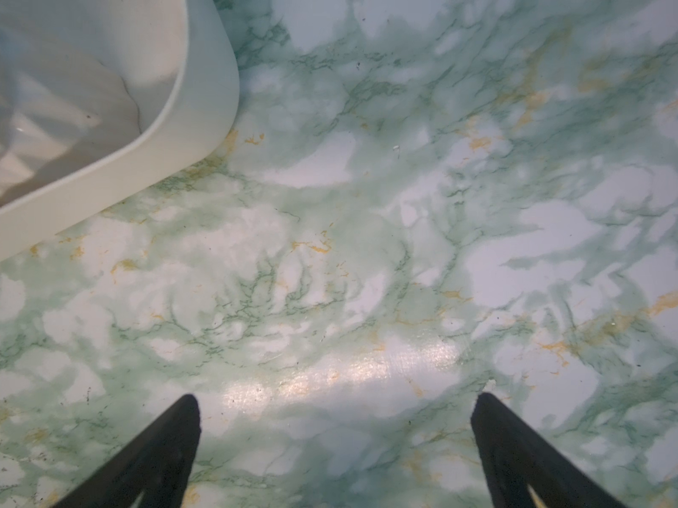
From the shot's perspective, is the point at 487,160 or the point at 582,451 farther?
the point at 582,451

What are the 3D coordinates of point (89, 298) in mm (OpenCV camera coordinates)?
(-188, 31, 207)

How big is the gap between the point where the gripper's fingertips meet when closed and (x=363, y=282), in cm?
11.2

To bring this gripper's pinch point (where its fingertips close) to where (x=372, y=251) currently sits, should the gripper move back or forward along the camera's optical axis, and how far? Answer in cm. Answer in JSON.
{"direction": "forward", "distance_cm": 10.2}

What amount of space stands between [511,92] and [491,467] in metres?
0.191

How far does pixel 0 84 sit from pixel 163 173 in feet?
0.212

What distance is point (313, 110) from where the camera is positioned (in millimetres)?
184

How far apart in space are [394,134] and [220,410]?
0.228 meters

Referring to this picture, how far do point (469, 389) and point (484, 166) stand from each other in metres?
0.147

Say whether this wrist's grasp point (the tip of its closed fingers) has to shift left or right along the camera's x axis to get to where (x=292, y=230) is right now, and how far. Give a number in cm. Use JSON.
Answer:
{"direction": "left", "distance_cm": 2.9}

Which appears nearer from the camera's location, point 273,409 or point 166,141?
point 166,141

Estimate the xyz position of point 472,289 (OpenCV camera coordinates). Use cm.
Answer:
(9.2, 2.3, 20.1)

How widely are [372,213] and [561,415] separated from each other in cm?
19.4

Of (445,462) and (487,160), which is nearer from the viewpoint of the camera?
(487,160)

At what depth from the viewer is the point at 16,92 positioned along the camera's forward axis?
0.374ft

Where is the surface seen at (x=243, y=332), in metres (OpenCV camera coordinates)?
(-0.070, 0.054, 0.209)

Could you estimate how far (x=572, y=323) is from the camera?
7.98 inches

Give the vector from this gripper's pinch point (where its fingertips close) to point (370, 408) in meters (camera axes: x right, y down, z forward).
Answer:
(0.026, 0.059, 0.120)

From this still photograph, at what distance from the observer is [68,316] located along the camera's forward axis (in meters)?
0.210

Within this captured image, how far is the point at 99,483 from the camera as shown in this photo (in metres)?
0.064

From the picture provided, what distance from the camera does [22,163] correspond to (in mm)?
125

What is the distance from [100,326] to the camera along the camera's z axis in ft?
0.691

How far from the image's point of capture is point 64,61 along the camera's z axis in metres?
0.133

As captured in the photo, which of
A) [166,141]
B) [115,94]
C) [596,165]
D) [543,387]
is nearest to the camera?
[166,141]

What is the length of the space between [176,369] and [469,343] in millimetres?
218

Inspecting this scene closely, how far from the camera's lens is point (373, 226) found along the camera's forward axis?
19.5cm

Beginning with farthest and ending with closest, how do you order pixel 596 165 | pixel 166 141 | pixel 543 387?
1. pixel 543 387
2. pixel 596 165
3. pixel 166 141
